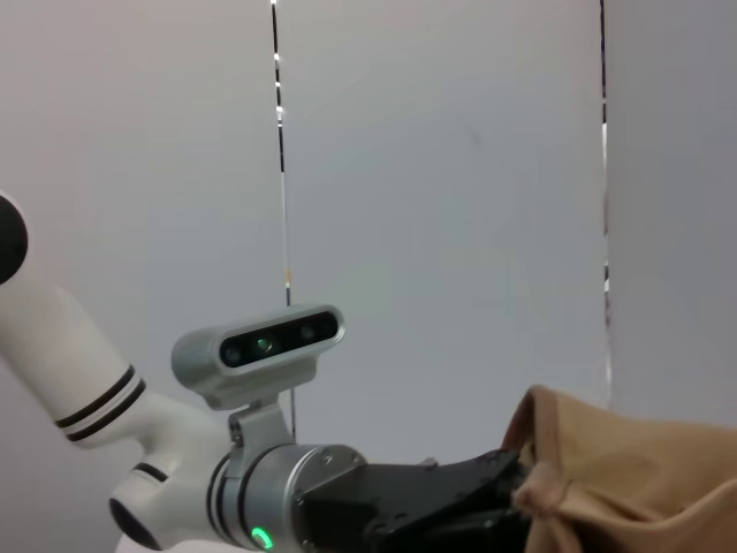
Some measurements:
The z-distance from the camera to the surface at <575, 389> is 0.88 metres.
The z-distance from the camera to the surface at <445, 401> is 0.86 metres.
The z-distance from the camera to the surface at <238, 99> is 0.79 metres.
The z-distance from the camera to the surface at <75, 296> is 0.78 metres.
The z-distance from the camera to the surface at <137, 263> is 0.78 metres.
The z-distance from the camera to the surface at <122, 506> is 0.43 metres.
